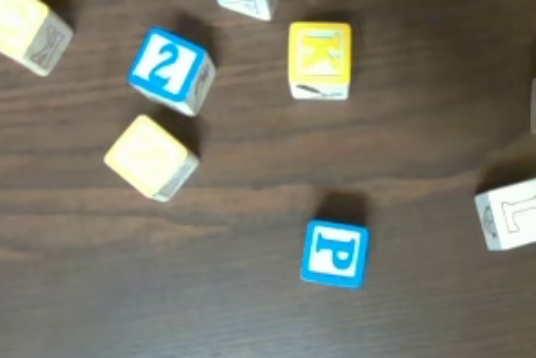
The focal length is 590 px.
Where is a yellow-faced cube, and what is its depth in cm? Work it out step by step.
Position in the image: (318, 40)
Endpoints: (289, 60), (351, 60)
Span in pixels = 351 − 289 = 62 px
True span ≈ 3.0 cm
Distance = focal length × true span ÷ span in pixels = 590 × 3.0 ÷ 62 = 28.5 cm
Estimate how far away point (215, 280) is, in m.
0.318
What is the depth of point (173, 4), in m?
0.317
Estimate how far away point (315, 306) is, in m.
0.321
